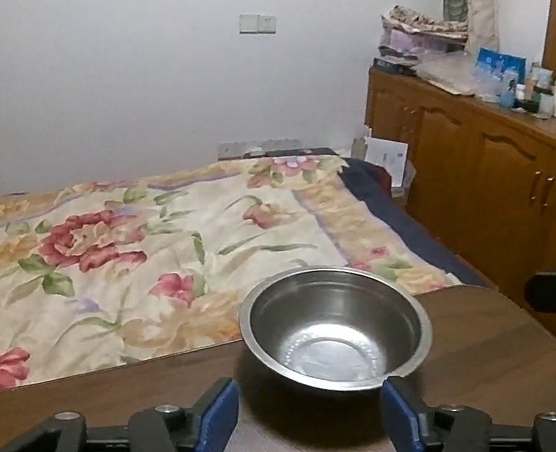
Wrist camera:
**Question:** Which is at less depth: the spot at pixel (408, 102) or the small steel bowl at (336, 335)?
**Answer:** The small steel bowl at (336, 335)

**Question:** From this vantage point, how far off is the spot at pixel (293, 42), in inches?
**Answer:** 79.5 inches

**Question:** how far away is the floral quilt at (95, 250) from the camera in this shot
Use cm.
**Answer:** 96.7 centimetres

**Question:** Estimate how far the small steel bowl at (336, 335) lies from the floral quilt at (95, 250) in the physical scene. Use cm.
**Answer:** 77.1 centimetres

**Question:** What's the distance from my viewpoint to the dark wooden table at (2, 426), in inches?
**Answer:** 9.8 inches

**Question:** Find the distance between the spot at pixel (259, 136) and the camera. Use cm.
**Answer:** 217.7 centimetres

